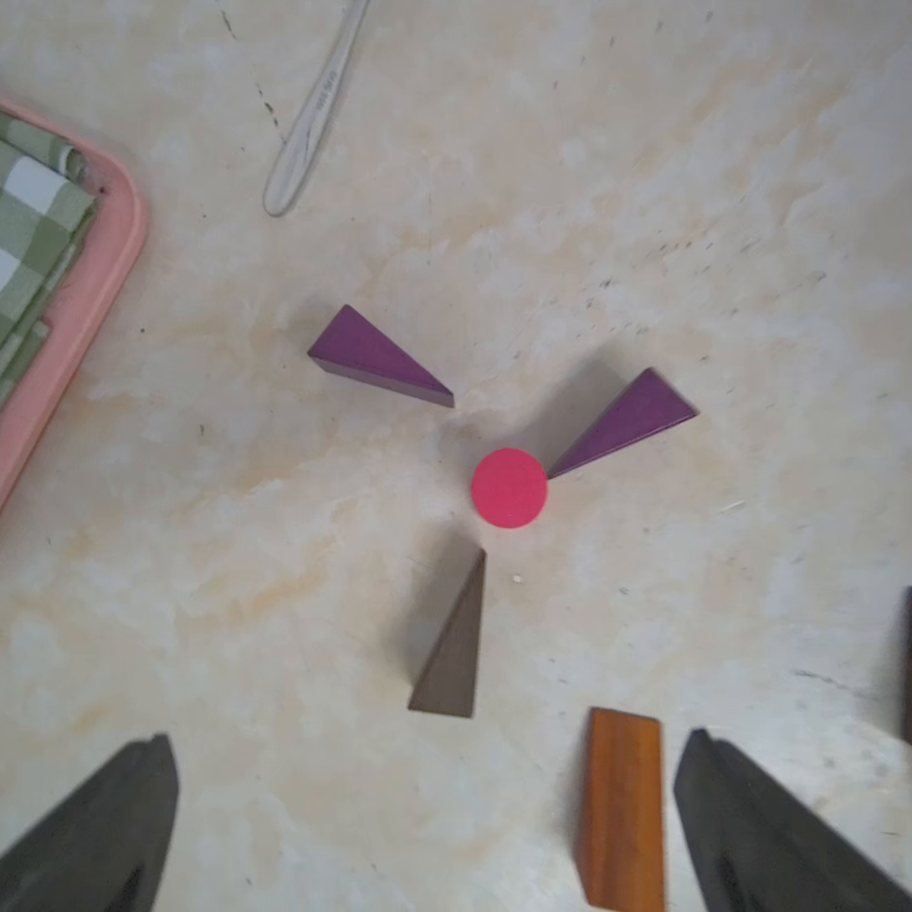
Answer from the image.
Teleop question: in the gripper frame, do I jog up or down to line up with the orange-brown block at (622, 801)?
Down.

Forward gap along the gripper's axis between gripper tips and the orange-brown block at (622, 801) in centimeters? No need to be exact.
Roughly 7 cm.

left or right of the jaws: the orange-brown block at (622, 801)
Right.

